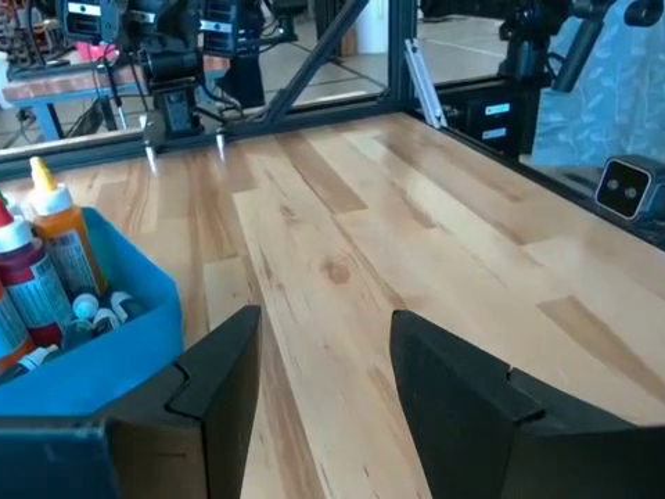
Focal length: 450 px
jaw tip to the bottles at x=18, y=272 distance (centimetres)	26.1
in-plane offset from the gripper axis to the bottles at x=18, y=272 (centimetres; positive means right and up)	-19.0, -5.5
